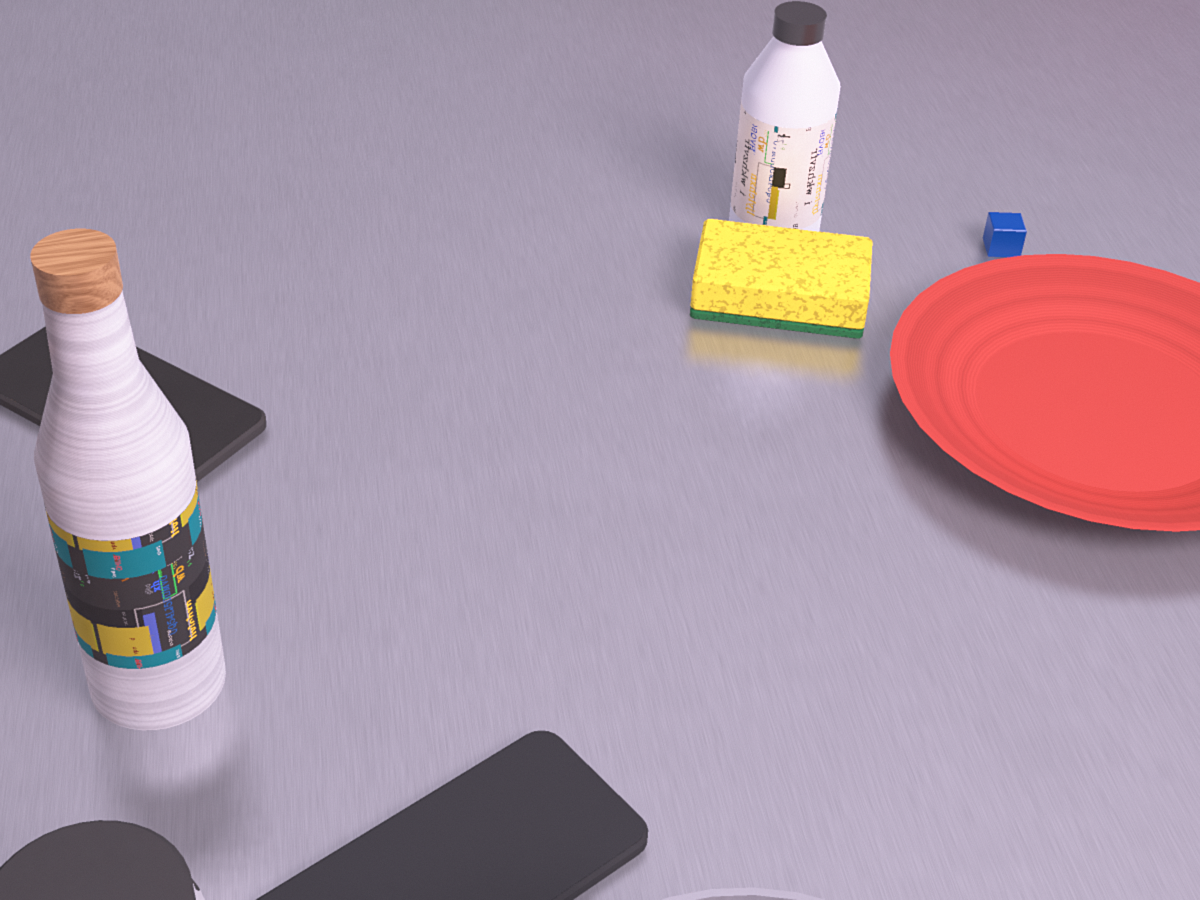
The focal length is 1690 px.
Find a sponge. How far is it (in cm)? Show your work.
Position in the image: (782, 278)
Endpoints: (695, 267), (869, 288)
Span in the image = √((869 − 695)² + (288 − 267)²) = 175 px
Real span ≈ 10.0 cm
Distance = focal length × real span ÷ span in the image = 1690 × 10.0 ÷ 175 = 96.6 cm
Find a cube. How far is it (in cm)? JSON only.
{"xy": [1004, 234], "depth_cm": 103.3}
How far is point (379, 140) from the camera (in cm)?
112.2
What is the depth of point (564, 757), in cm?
72.6
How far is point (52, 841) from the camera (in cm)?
53.5
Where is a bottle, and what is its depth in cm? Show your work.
Position in the image: (121, 500)
Endpoints: (43, 495), (192, 461)
Span in the image = √((192 − 43)² + (495 − 461)²) = 153 px
Real span ≈ 5.8 cm
Distance = focal length × real span ÷ span in the image = 1690 × 5.8 ÷ 153 = 64.1 cm
